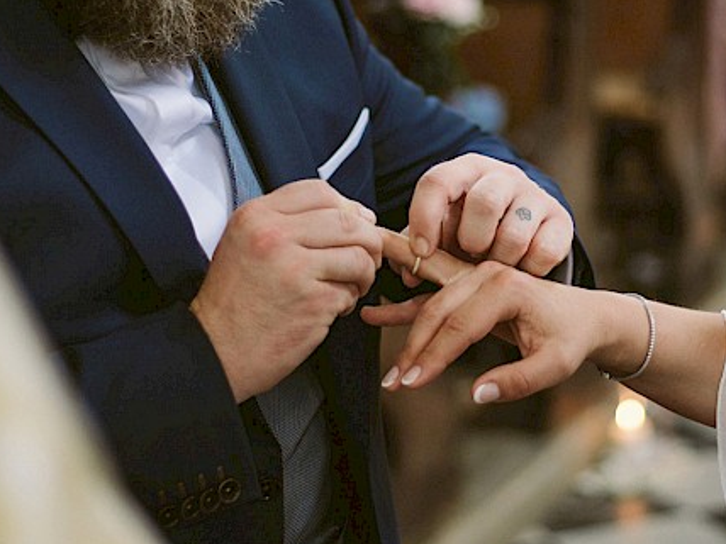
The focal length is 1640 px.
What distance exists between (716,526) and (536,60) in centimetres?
139

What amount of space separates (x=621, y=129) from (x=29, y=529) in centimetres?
531

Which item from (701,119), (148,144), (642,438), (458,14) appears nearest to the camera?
(148,144)

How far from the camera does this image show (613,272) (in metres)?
5.53

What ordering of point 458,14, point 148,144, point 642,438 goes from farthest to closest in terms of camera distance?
point 642,438, point 458,14, point 148,144

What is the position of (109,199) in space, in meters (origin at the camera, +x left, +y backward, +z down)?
(0.23, -1.50, -0.07)

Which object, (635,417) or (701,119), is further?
(701,119)

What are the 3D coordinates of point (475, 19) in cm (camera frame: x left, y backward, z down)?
(-28, -409, -63)

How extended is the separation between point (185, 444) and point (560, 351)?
1.42ft

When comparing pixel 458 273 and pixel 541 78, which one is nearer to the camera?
pixel 458 273

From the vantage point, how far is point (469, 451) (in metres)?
4.75

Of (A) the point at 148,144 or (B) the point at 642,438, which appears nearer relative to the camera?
(A) the point at 148,144

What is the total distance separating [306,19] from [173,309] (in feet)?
1.61

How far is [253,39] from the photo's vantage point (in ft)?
5.75

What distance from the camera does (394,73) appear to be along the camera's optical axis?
2.00 m

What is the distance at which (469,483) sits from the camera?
4.49 m

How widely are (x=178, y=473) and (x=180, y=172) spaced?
1.06ft

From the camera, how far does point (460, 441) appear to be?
14.2 ft

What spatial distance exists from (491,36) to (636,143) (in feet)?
3.68

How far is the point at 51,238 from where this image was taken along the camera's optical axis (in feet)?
4.88

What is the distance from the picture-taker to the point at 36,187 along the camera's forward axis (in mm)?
1485

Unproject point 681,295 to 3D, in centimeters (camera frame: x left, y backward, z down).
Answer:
(-107, -548, 8)

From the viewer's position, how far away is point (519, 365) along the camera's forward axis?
65.1 inches
